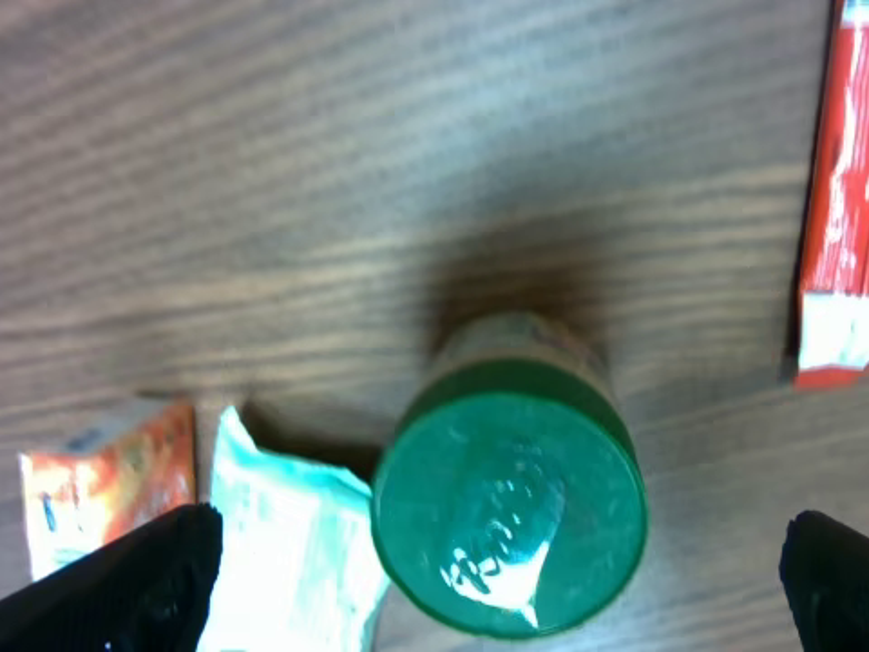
1. If a reach ended at the orange packet at [114, 479] instead of the green cap at [507, 482], which way must the arm go to fix it, left or right?
right
2. A sideways reach starts at the green cap at [507, 482] and ends at the orange packet at [114, 479]. Which image direction is that, left or right?
left
